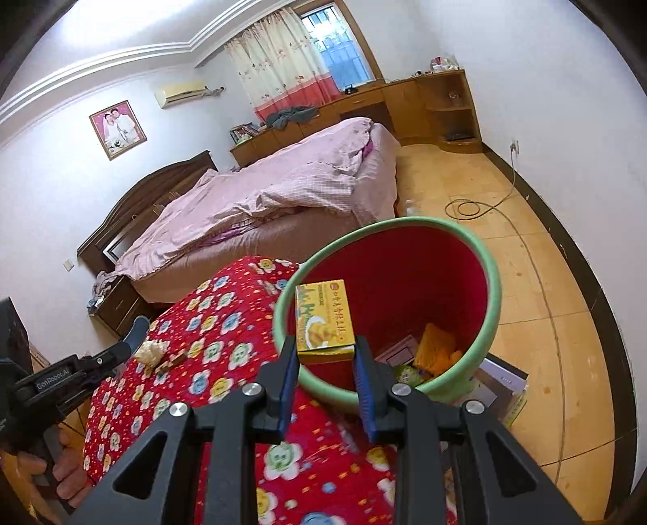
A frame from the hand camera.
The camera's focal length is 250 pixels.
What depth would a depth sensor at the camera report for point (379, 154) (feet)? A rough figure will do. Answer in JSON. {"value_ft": 4}
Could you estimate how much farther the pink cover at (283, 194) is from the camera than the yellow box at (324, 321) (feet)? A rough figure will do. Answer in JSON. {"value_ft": 2}
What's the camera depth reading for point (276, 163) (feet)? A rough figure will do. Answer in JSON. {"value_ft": 5}
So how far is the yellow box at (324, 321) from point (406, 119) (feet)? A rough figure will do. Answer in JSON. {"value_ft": 10}
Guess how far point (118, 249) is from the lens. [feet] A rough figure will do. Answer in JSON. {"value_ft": 5}
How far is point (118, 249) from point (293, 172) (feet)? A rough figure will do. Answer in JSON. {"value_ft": 6}
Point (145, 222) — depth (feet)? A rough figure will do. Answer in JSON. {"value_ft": 6}
